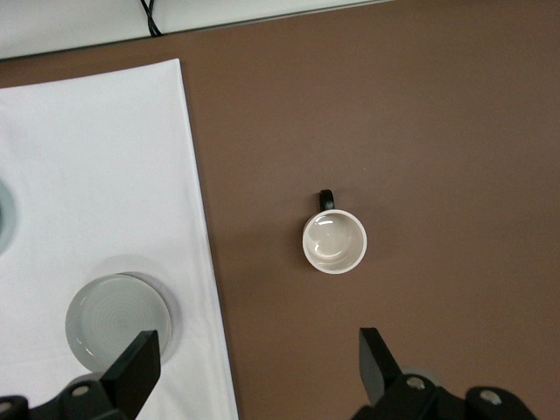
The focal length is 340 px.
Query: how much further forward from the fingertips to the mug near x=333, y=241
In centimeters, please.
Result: 41.6 centimeters.
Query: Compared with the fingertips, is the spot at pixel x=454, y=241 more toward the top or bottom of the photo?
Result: Top.
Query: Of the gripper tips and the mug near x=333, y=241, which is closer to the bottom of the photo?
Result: The gripper tips.
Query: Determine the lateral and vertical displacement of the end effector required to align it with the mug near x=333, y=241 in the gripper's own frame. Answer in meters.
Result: Right 0.103 meters, down 0.040 meters.
